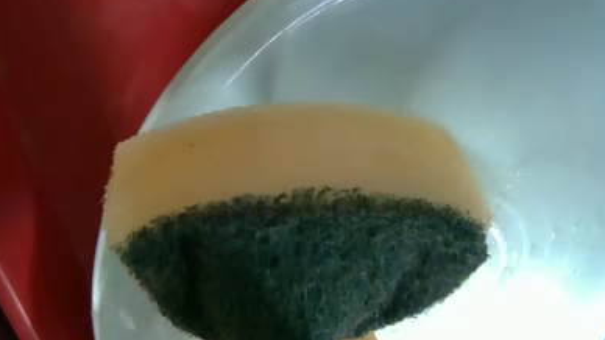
estimated depth of the surface at (467, 17): 11.7 centimetres.
the surface at (328, 329) ↔ the surface at (434, 75) distance: 6.9 centimetres.
nearer the camera, the surface at (491, 311) or the surface at (30, 256): The surface at (30, 256).
the surface at (7, 197) camera depth: 10.9 centimetres.
